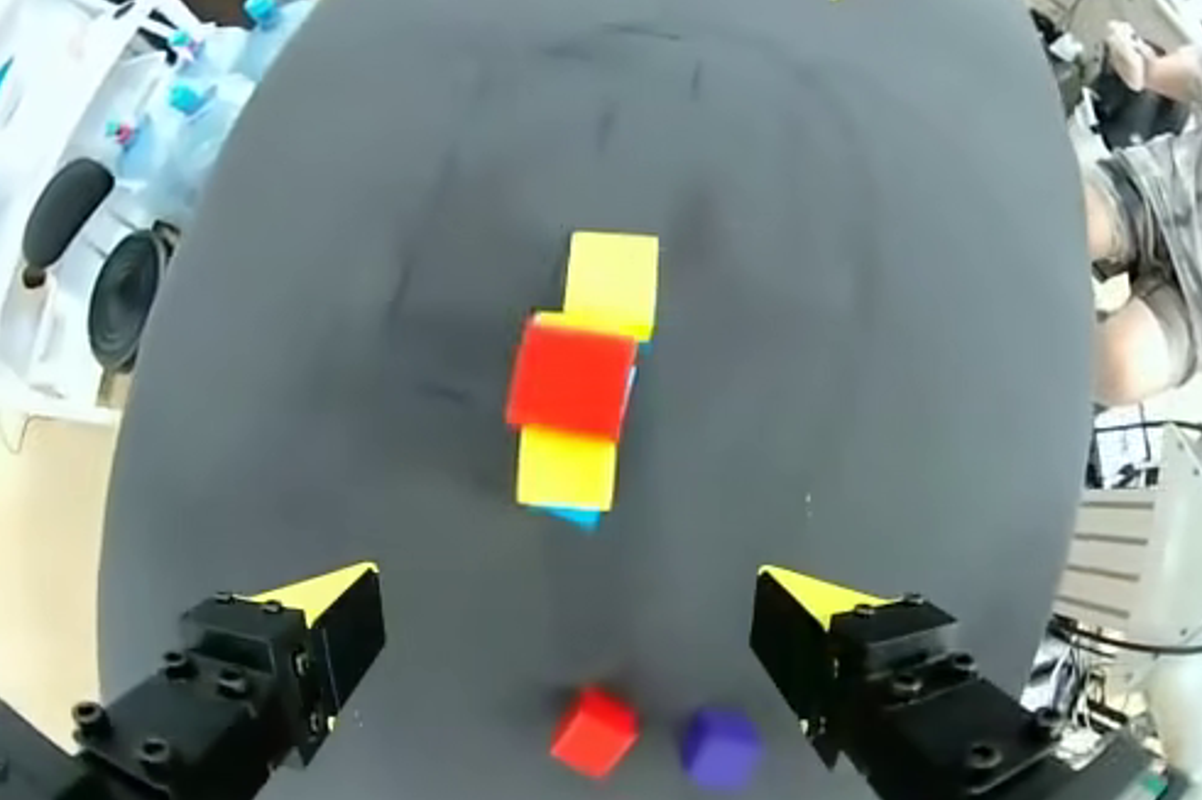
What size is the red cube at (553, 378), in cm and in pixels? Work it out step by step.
Actual size ≈ 3.0 cm
Opposite edges: (515, 371), (626, 391)
Size in the image = √((626 − 515)² + (391 − 371)²) = 113 px
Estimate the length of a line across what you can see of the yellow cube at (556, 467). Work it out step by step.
Actual size ≈ 3.0 cm
Opposite edges: (517, 465), (613, 472)
Size in the image = √((613 − 517)² + (472 − 465)²) = 96 px
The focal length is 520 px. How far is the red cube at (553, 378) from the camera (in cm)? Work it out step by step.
Depth = focal length × actual size ÷ size in the image = 520 × 3.0 ÷ 113 = 13.8 cm
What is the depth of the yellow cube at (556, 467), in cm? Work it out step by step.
Depth = focal length × actual size ÷ size in the image = 520 × 3.0 ÷ 96 = 16.2 cm
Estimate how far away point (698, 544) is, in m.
0.237
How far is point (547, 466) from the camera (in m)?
0.163
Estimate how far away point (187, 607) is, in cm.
26.1
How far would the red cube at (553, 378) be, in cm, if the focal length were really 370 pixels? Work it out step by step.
Depth = focal length × actual size ÷ size in the image = 370 × 3.0 ÷ 113 = 9.8 cm
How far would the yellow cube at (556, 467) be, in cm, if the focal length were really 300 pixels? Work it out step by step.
Depth = focal length × actual size ÷ size in the image = 300 × 3.0 ÷ 96 = 9.4 cm
